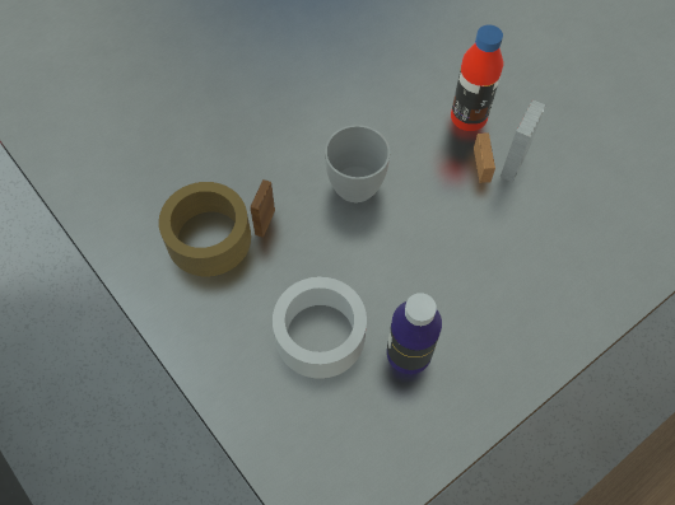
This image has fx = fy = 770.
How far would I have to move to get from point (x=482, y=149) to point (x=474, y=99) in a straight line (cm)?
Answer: 6.2
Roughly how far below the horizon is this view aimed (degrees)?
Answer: 62
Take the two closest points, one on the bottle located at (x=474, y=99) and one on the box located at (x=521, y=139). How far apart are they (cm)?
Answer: 5.1
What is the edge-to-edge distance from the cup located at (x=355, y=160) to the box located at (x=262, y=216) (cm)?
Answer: 6.9
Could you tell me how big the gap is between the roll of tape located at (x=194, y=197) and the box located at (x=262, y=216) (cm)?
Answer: 0.5
